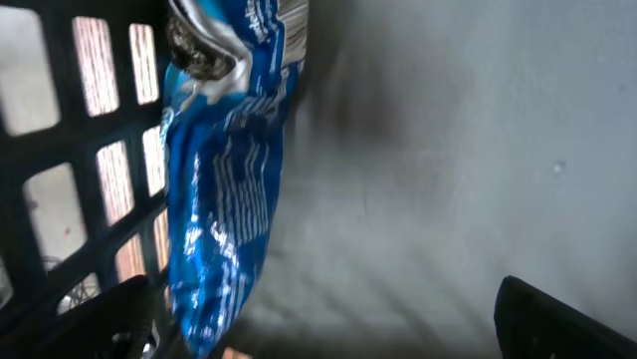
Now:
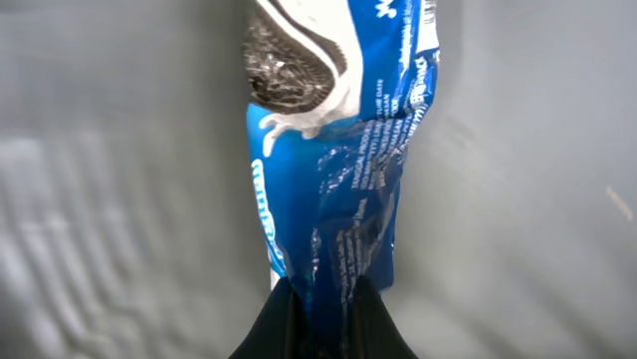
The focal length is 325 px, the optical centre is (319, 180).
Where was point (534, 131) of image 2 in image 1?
[580, 188]
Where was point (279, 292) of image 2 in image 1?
on the gripper
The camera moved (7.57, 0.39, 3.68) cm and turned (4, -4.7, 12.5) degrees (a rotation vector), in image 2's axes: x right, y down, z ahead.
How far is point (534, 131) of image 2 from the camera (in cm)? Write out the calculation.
Same point in image 1: (580, 188)
Lens distortion: small
With the camera's turn undone = (580, 188) rotated by (-4, 4.7, -12.5) degrees = (624, 148)
Parallax in x = 624 - 534 = 90 px
Pixels from centre = 624 - 319 = 305 px
Depth = (focal length × move right - pixels from centre × move ahead) / parallax = (325 × 7.57 - 305 × 3.68) / 90 = (2460.25 - 1122.4) / 90 = 1337.85 / 90 = 14.9 cm
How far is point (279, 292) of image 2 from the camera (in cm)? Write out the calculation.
Same point in image 1: it moves with the camera, so can't triangulate
Depth ≈ 8.2 cm
